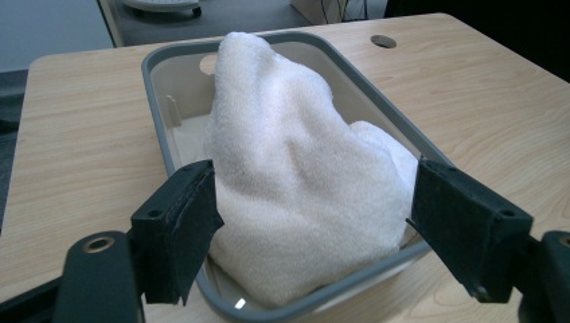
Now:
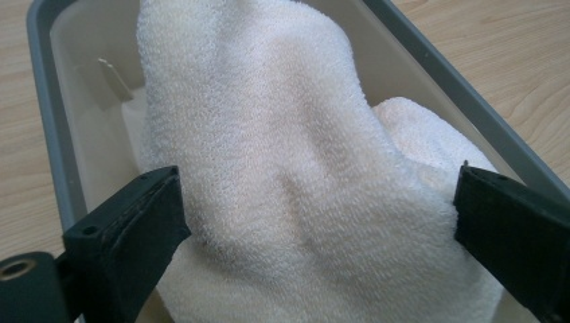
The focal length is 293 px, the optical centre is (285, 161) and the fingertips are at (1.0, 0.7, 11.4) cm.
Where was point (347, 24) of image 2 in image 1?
[328, 78]
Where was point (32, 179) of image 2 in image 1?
[107, 171]
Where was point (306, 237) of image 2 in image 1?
[299, 169]
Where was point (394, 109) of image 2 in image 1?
[357, 126]
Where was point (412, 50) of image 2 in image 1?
[369, 94]
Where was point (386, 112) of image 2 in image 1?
[353, 127]
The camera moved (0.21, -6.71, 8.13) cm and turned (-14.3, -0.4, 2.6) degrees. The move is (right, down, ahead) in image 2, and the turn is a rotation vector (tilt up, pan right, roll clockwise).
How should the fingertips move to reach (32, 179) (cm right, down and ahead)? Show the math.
In image 1: (107, 171)
Lens distortion: small
With the camera's turn undone = (107, 171) rotated by (14.3, 0.4, -2.6) degrees = (105, 105)
Disparity in y = 105 - 179 = -74 px
Pixels from centre = 105 - 161 = -56 px
Depth = (focal length * move down - pixels from centre * move ahead) / disparity = (293 * (-6.71) - (-56) * 8.13) / (-74) = (-1966.03 - (-455.28)) / (-74) = -1510.75 / (-74) = 20.4 cm
Right of the camera ~ -17.8 cm
Down from the camera ~ 1.3 cm
From the fingertips = (right, down, depth) - fingertips = (-17.8, 1.3, 20.4) - (1.0, 0.7, 11.4) = (-18.8, 0.6, 9.0) cm
If I closed now, would that point be between the fingertips? no
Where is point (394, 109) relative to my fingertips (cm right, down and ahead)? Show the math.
In image 1: (357, 126)
Lens distortion: small
With the camera's turn undone = (357, 126) rotated by (14.3, 0.4, -2.6) degrees = (360, 44)
Disparity in y = 44 - 109 = -65 px
Pixels from centre = 44 - 161 = -117 px
Depth = (focal length * move down - pixels from centre * move ahead) / disparity = (293 * (-6.71) - (-117) * 8.13) / (-65) = (-1966.03 - (-951.21)) / (-65) = -1014.82 / (-65) = 15.6 cm
Right of the camera = (x - centre x) * depth / focal length = (394 - 285) * 15.6 / 293 = 5.8 cm
Down from the camera = (y - centre y) * depth / focal length = (109 - 161) * 15.6 / 293 = -2.8 cm
From the fingertips = (right, down, depth) - fingertips = (5.8, -2.8, 15.6) - (1.0, 0.7, 11.4) = (4.8, -3.5, 4.2) cm
If I closed now, would that point be between the fingertips? no
